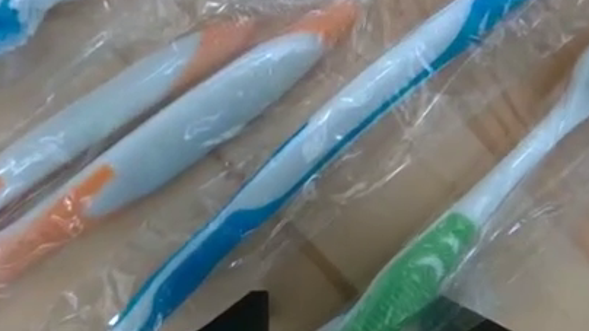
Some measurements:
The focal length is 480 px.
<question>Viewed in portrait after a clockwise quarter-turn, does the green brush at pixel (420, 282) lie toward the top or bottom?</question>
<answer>bottom</answer>
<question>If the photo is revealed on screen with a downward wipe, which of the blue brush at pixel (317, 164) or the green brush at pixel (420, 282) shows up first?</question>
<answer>the blue brush</answer>
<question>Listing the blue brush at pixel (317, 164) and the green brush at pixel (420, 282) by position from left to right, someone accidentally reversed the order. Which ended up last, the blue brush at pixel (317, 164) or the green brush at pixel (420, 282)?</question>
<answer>the blue brush</answer>
